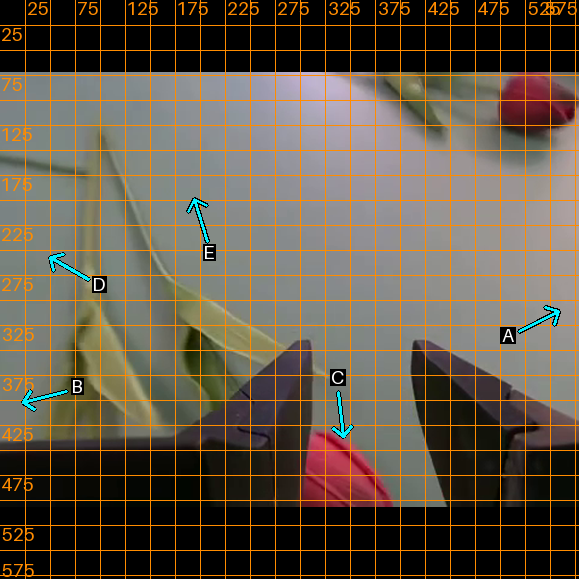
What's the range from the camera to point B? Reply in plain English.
20.4 cm, roughly.
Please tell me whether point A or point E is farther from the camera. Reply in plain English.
Point E is further away.
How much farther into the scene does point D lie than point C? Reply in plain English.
Around 9.5 cm deeper.
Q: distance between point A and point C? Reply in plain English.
Estimated: 11.4 cm.
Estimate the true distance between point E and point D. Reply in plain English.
They're about 9.4 cm apart.
